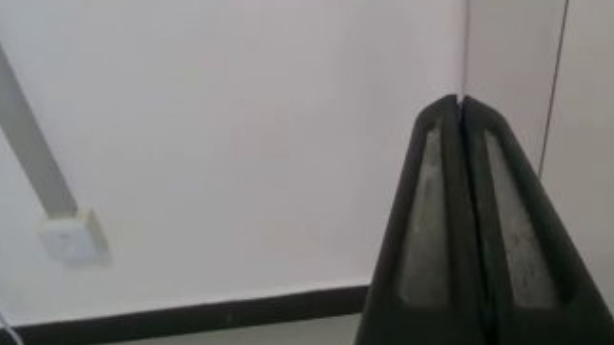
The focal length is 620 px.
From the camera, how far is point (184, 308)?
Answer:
112.7 centimetres
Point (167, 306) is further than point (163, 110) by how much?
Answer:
26.9 centimetres
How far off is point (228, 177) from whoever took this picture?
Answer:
93.9 centimetres
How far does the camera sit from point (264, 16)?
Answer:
76.9 centimetres
